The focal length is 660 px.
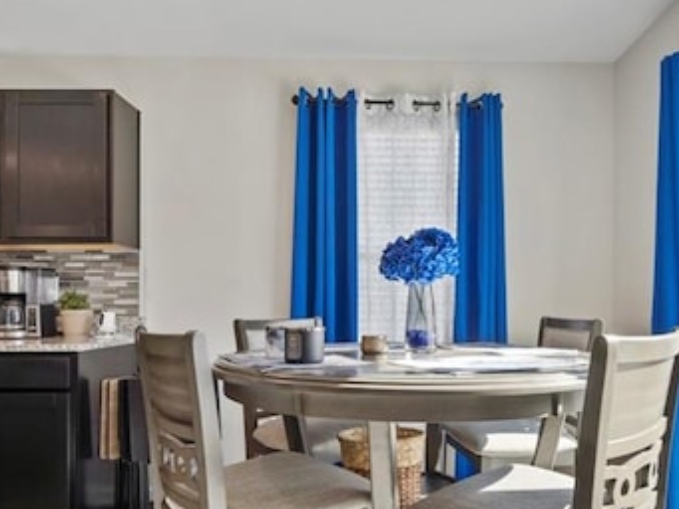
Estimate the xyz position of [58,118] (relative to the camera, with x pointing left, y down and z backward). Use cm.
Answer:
(134, -65, -341)

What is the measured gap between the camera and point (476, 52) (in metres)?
3.55

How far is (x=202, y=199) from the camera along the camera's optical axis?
373 cm

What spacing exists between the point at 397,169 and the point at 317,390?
92.7 inches

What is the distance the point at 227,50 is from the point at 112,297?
1.46 m

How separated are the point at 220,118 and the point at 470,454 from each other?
235 centimetres

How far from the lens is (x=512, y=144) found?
3655 mm

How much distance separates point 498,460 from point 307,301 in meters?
1.60

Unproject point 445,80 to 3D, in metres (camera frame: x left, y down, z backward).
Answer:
(-0.59, -0.95, -3.69)

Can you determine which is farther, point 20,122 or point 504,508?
point 20,122

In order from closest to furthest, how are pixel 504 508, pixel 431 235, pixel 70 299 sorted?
pixel 504 508
pixel 431 235
pixel 70 299

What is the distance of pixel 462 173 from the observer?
356cm

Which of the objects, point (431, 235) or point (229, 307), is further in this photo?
point (229, 307)

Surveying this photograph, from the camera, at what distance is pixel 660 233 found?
256 centimetres

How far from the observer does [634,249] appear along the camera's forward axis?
10.7 ft

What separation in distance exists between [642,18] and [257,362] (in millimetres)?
2468

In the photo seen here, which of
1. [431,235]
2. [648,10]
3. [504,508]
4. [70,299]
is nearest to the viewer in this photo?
[504,508]

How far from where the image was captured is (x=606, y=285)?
11.7 ft

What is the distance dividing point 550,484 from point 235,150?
8.83ft

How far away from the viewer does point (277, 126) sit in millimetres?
3729

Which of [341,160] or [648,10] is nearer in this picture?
[648,10]

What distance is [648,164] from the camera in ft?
10.3

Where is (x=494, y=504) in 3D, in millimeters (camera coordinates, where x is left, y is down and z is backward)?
(-351, 565, -1424)
